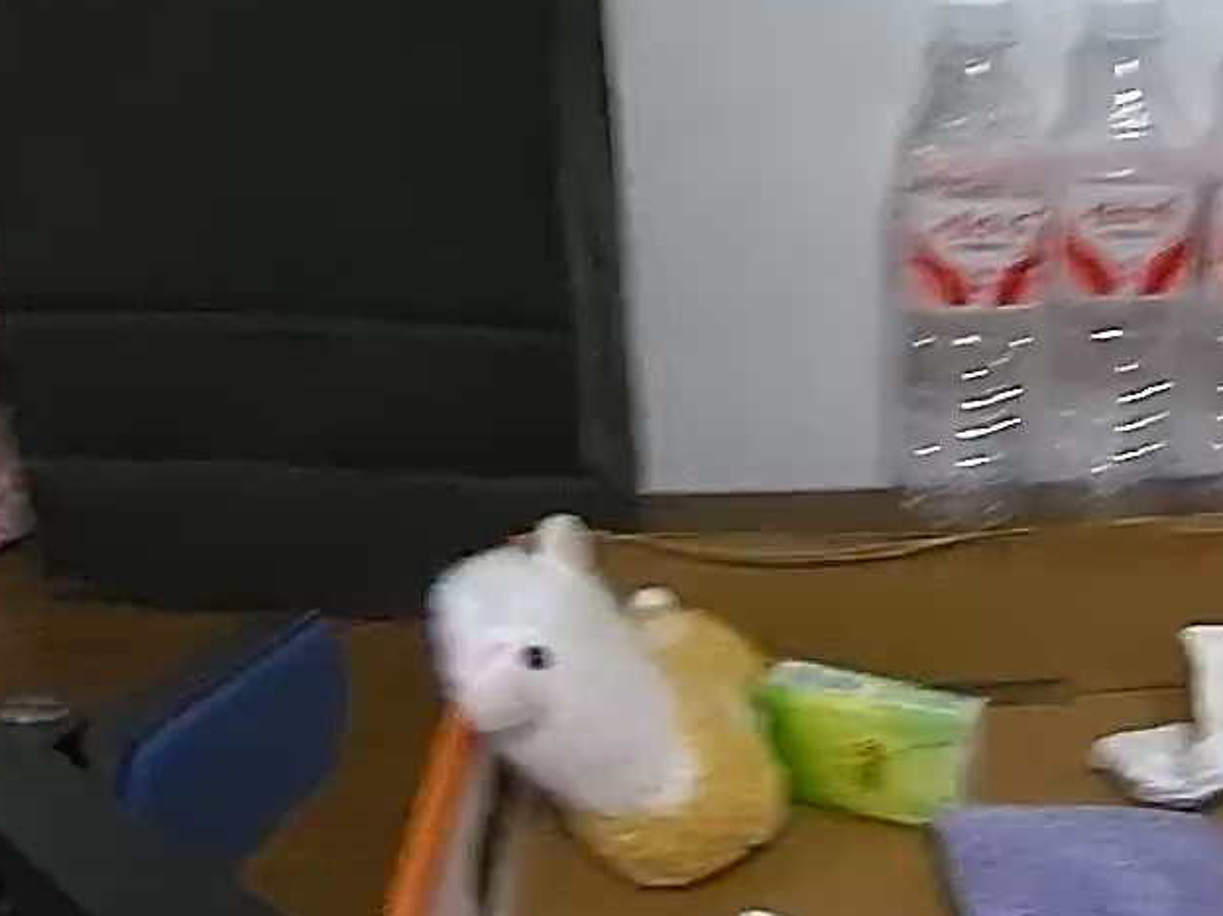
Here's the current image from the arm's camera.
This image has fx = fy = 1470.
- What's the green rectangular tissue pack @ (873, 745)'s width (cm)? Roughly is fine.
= 6
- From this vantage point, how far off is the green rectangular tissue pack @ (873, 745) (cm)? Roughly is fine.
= 42
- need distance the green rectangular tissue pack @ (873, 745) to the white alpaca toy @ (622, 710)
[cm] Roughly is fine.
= 8
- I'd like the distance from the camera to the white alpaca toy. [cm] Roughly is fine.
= 38
